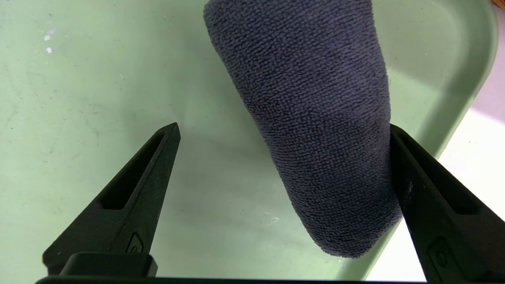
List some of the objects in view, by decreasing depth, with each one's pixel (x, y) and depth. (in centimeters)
green plastic tray: [84, 85]; 12.5 cm
dark blue towel: [311, 75]; 8.3 cm

